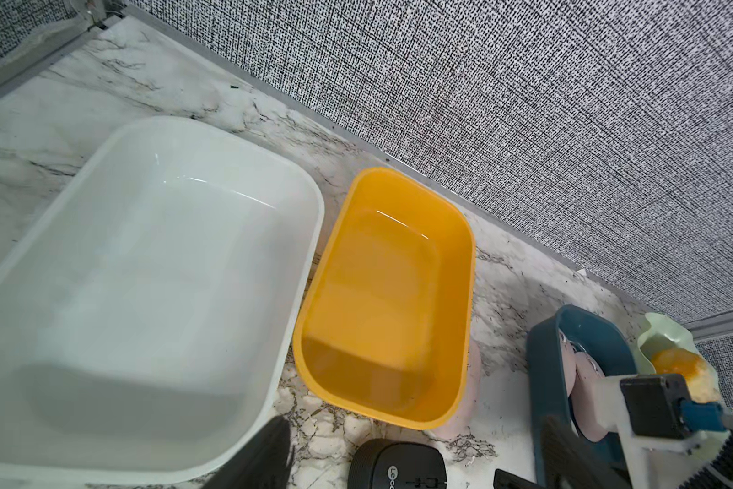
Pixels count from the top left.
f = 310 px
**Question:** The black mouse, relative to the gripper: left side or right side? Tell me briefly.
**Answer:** Going by the photo, left.

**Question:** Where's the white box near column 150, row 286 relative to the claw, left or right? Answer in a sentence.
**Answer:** Pretty sure it's left.

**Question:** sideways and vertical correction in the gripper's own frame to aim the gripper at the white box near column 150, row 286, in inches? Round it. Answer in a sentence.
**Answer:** Shift 8 in left and 2 in down.

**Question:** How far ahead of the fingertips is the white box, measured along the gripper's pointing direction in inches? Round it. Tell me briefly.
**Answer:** Something like 6 in.

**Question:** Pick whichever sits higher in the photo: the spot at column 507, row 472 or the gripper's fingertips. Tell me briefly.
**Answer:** The gripper's fingertips are higher in the photo.

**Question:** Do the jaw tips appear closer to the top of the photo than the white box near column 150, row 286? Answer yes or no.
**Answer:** No.

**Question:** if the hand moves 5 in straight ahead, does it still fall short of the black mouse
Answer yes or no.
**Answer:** no

